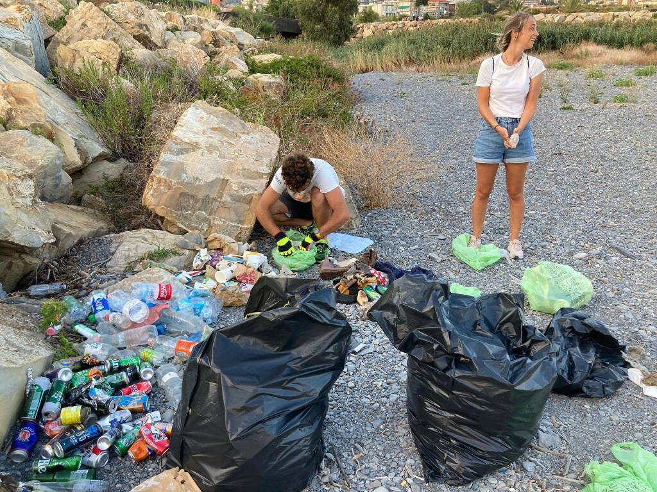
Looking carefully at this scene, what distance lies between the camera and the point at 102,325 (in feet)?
10.1

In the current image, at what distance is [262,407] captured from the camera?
1.88 metres

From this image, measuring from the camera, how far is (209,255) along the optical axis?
4.02 meters

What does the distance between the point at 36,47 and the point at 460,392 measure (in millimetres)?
6972

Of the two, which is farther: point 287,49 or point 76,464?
point 287,49

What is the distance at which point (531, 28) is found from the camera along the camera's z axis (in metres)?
3.49

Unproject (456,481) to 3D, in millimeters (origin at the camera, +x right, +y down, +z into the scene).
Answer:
(545, 1003, 2105)

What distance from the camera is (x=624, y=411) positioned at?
251cm

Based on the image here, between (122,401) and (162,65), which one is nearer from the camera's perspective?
(122,401)

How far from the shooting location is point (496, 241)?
14.7ft

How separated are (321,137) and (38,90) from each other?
3112 mm

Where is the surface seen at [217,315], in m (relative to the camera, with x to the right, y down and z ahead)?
(-0.77, 0.48, 3.41)

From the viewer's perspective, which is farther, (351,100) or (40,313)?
(351,100)

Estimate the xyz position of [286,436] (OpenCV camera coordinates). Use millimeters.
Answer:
(-164, 744, 1930)

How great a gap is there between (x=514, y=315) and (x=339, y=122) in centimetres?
509

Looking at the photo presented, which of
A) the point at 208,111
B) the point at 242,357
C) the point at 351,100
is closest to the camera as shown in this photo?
the point at 242,357

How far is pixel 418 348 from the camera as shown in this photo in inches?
81.6

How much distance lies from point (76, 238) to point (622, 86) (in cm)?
1145

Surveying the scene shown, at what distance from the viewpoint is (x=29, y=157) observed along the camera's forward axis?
3973 mm

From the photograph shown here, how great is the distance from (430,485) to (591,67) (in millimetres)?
14490

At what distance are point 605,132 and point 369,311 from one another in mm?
7236

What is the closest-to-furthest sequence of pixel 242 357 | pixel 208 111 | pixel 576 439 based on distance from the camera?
1. pixel 242 357
2. pixel 576 439
3. pixel 208 111

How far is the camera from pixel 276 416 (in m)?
1.91
